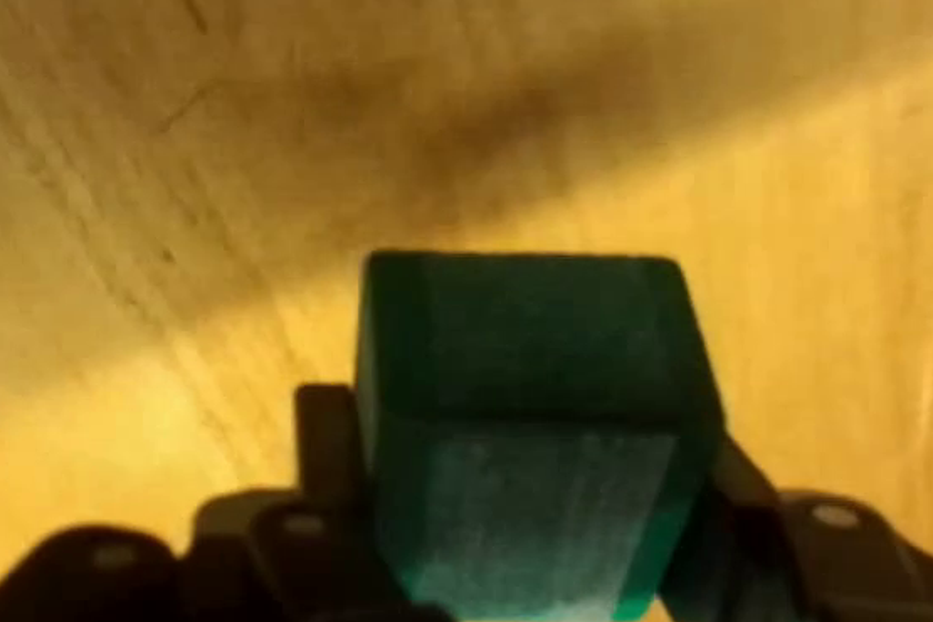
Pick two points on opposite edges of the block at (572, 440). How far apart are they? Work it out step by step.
Physical span ≈ 3.9 cm
Edges: (361, 438), (717, 443)
Span in the image = √((717 - 361)² + (443 - 438)²) = 356 px
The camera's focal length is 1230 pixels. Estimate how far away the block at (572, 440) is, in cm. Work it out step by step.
Depth = focal length · physical span / span in the image = 1230 · 3.9 / 356 = 13.5 cm
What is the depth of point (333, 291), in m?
0.257
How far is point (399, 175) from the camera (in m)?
0.243
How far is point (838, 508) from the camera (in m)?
0.128
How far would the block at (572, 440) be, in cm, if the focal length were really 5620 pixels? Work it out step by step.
Depth = focal length · physical span / span in the image = 5620 · 3.9 / 356 = 61.6 cm
